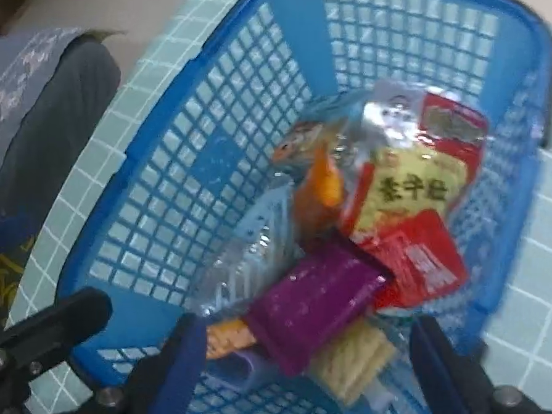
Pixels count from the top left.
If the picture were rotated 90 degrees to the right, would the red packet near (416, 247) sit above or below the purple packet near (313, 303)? below
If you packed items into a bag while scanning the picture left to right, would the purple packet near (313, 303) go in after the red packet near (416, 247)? no
